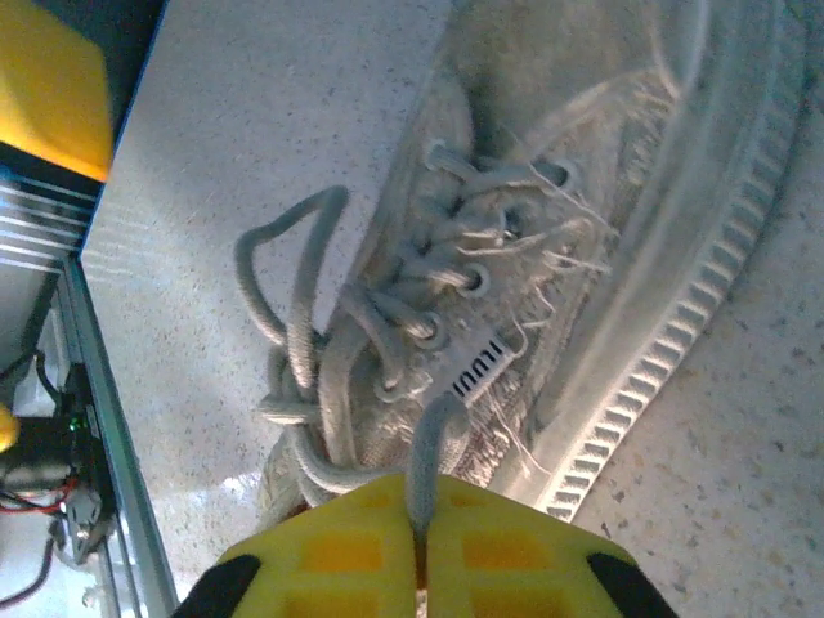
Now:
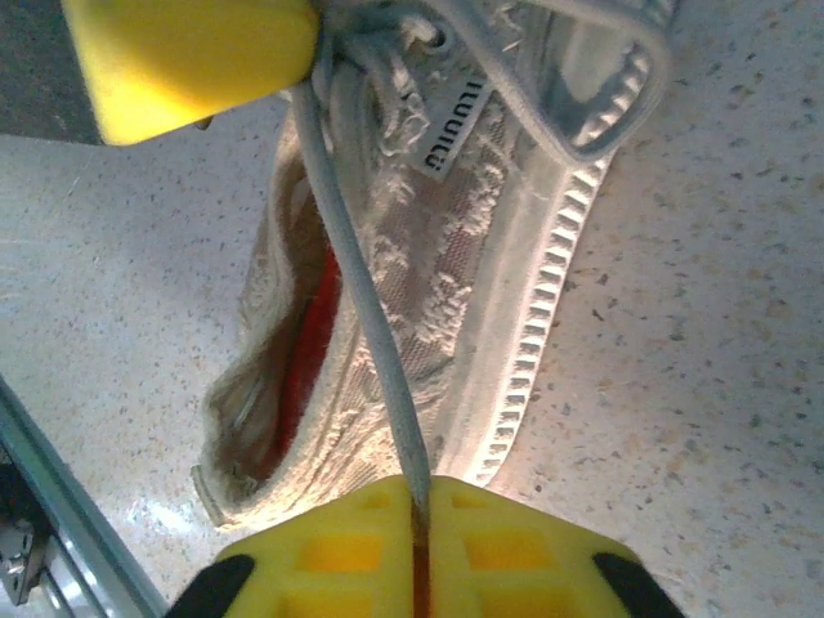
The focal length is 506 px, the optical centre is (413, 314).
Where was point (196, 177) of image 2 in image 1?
[286, 246]
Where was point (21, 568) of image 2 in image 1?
[86, 535]
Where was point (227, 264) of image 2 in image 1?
hidden
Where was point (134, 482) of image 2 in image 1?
[183, 498]
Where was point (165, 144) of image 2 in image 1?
[268, 206]
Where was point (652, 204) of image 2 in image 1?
[682, 437]
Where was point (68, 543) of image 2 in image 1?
[125, 527]
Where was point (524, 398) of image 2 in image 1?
hidden
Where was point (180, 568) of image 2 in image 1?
hidden
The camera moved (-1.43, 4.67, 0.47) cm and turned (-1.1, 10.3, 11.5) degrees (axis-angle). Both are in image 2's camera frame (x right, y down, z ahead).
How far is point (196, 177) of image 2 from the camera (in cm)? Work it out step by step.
Match in image 1: (286, 246)
Lens distortion: small
Without the rotation = (286, 246) rotated by (1.1, -10.3, -11.5) degrees = (171, 269)
Parallax in y = 269 − 177 = 92 px
Pixels from centre = 269 − 314 = -45 px
Depth = (focal length × move down − pixels from centre × move ahead) / parallax = (506 × 4.67 − (-45) × 0.47) / 92 = (2363.02 − (-21.15)) / 92 = 2384.17 / 92 = 25.9 cm
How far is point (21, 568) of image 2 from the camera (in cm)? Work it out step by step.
Match in image 1: (86, 535)
Lens distortion: small
Without the rotation = (86, 535) rotated by (1.1, -10.3, -11.5) degrees = (4, 631)
Parallax in y = 631 − 568 = 63 px
Pixels from centre = 631 − 314 = 317 px
Depth = (focal length × move down − pixels from centre × move ahead) / parallax = (506 × 4.67 − 317 × 0.47) / 63 = (2363.02 − 148.99) / 63 = 2214.03 / 63 = 35.1 cm
